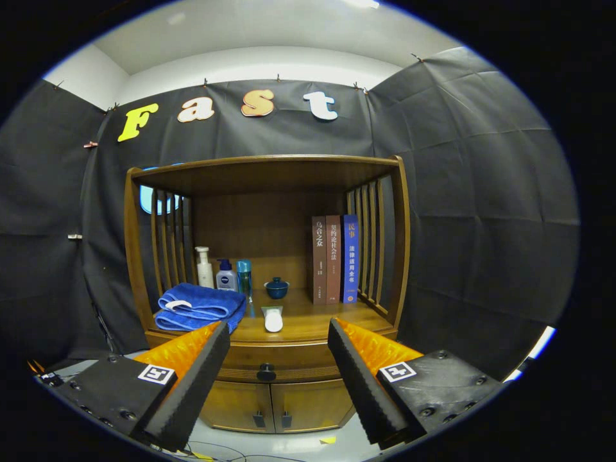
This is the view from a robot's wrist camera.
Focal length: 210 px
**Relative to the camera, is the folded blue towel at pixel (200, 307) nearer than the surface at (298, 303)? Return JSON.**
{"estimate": true}

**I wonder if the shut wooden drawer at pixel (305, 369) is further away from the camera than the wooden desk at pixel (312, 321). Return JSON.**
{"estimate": false}

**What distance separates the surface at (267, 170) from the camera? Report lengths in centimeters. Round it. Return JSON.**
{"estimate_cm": 39}

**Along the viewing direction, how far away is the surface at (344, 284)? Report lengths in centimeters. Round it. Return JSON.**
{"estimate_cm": 54}

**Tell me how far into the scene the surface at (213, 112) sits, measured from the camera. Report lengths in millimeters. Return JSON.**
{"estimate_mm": 918}

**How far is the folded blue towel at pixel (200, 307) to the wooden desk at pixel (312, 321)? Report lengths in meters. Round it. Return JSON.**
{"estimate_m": 0.24}

